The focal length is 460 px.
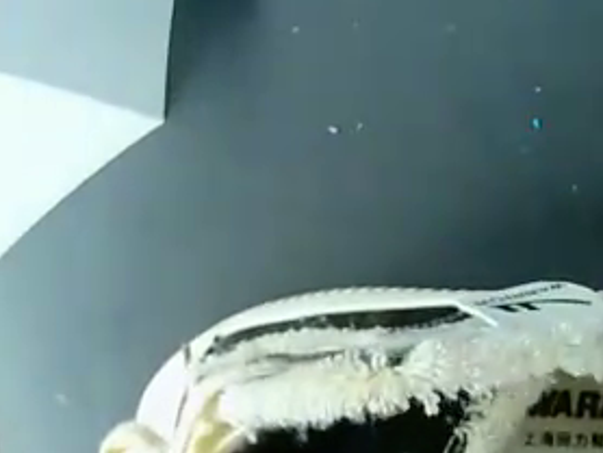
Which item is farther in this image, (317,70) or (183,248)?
(183,248)

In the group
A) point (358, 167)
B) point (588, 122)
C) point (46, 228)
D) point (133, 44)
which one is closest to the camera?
point (588, 122)

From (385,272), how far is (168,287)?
133 mm

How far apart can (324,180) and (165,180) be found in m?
0.114

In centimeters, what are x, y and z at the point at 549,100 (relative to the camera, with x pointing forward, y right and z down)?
(15.5, 9.2, -5.4)

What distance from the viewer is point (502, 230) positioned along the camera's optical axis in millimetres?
157

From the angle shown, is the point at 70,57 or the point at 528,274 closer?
the point at 528,274

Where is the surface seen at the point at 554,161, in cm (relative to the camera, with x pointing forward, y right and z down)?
(15.0, 9.0, -2.9)

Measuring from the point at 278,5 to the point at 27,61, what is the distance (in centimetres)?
14.1

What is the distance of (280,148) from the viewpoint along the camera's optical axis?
0.224 metres

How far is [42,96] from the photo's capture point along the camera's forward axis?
0.726 ft

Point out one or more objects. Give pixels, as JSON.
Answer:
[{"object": "shoe", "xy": [508, 384]}]

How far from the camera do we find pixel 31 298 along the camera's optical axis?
0.376m

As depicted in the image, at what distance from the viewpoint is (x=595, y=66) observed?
0.479ft

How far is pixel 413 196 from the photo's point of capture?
0.180m

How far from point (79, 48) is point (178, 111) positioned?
7.8 cm

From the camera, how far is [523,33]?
0.165 m

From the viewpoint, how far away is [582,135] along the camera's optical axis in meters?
0.146
